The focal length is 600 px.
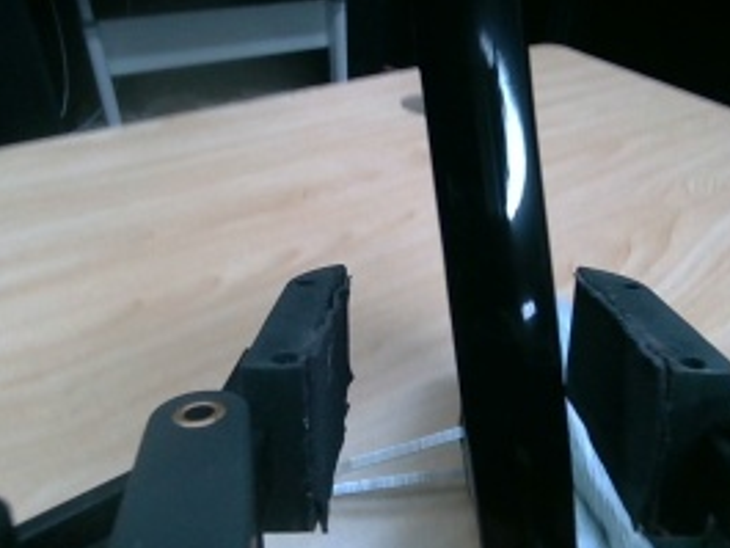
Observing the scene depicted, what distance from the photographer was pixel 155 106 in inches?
82.27

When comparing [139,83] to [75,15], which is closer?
[75,15]

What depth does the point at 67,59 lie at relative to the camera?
163.0cm

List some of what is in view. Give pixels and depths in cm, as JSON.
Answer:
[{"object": "tray", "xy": [499, 282], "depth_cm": 7.5}]

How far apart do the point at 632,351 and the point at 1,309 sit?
327mm

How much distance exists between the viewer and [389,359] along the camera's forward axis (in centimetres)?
28.9

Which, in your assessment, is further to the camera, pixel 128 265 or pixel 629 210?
pixel 629 210

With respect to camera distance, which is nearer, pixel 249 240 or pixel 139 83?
pixel 249 240

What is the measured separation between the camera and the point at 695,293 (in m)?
0.33

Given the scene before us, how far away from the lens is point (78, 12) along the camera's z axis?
156.3 cm

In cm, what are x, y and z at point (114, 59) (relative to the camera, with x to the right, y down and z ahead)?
(-67.0, -57.7, 165.2)

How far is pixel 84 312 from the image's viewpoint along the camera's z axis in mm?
316

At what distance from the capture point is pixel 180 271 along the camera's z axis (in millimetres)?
345

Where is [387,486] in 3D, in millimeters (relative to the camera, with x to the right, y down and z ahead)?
(9, 83, 234)

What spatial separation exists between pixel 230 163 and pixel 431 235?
0.17 meters

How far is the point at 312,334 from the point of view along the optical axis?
8.1 centimetres

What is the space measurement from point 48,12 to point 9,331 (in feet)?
4.89

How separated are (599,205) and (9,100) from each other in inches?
61.19
